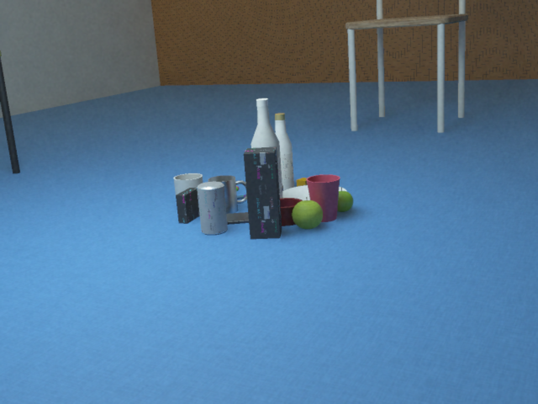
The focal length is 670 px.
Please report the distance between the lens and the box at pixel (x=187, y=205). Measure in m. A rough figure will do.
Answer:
1.7 m.
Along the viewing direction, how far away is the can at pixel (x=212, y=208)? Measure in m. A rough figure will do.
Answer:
1.6 m.
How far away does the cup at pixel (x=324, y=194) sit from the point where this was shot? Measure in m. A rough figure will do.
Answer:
1.7 m.
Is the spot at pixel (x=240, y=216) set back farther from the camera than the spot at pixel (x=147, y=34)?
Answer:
No.
